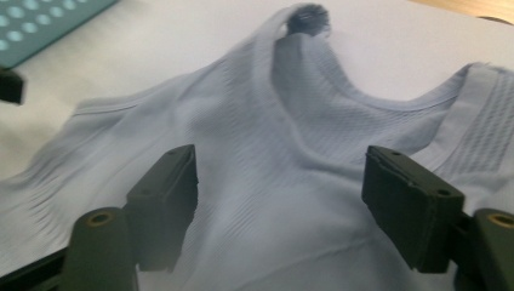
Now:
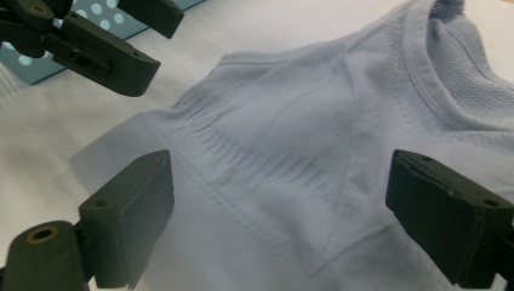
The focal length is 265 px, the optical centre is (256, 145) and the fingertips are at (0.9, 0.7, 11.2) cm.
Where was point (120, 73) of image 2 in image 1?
out of view
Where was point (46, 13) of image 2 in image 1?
out of view
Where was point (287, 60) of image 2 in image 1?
[138, 104]
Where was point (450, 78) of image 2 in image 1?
[310, 102]
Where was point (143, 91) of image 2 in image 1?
out of view
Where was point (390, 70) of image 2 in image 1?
[232, 112]
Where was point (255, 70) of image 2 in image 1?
[107, 120]
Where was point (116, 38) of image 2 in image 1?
out of view
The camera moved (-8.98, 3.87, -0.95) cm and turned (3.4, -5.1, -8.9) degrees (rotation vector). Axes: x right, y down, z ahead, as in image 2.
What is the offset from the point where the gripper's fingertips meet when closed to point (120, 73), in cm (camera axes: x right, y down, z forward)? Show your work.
In image 1: out of view, so can't triangulate
Depth ≈ 12.5 cm
Right of the camera = (x − centre x) × depth / focal length = (120 − 256) × 12.5 / 265 = -6.4 cm
Down from the camera = (y − centre y) × depth / focal length = (73 − 145) × 12.5 / 265 = -3.4 cm
Offset = (right, down, depth) − fingertips = (-6.4, -3.4, 12.5) − (0.9, 0.7, 11.2) = (-7.3, -4.1, 1.3) cm
Between the fingers? no
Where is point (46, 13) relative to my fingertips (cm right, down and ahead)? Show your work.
In image 1: out of view, so can't triangulate
Depth ≈ 11.8 cm
Right of the camera ≈ -9.5 cm
Down from the camera ≈ -5.9 cm
Offset = (right, down, depth) − fingertips = (-9.5, -5.9, 11.8) − (0.9, 0.7, 11.2) = (-10.4, -6.6, 0.6) cm
Between the fingers? no
